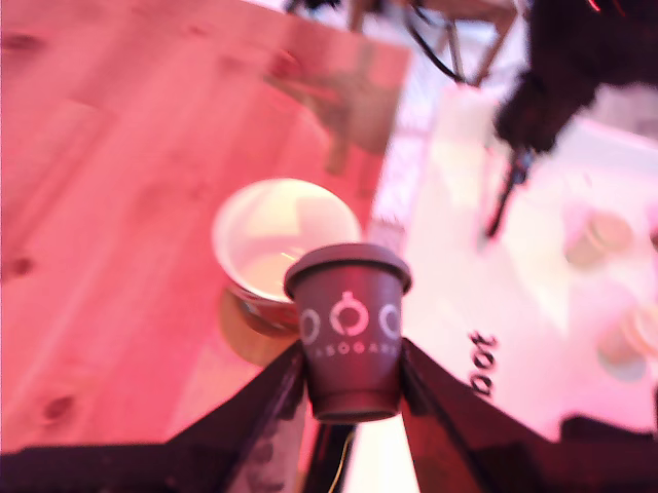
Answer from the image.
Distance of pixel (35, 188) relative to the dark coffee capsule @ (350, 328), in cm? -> 32.7 cm
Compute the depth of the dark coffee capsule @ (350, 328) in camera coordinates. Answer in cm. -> 10.7 cm
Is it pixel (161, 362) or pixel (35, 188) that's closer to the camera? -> Pixel (161, 362)
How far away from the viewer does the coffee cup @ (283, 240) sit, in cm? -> 31.5 cm
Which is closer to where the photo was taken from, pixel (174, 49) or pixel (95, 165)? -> Pixel (95, 165)
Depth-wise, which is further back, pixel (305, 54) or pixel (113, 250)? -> Pixel (305, 54)
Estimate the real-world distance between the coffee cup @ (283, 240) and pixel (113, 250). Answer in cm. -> 12.1 cm
